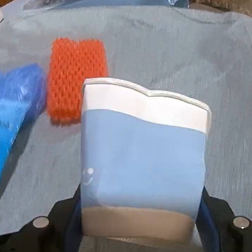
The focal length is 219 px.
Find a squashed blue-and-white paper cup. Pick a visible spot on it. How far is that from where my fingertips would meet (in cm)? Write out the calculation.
Where the fingertips would meet: at (143, 188), depth ≈ 12.9 cm
Squashed blue-and-white paper cup: at (144, 157), depth ≈ 9.3 cm
Ahead = object depth − fingertip depth = 9.3 − 12.9 = -3.6 cm
Right of the fingertips ≈ 0.0 cm
Down from the fingertips ≈ -2.4 cm
Total distance = √(ahead² + right² + down²) = √((-3.6)² + 0.0² + (-2.4)²) = 4.3 cm
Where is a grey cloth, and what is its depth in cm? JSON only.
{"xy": [176, 44], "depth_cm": 28.6}
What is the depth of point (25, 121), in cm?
19.3
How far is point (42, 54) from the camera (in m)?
0.30
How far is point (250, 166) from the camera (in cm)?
15.1
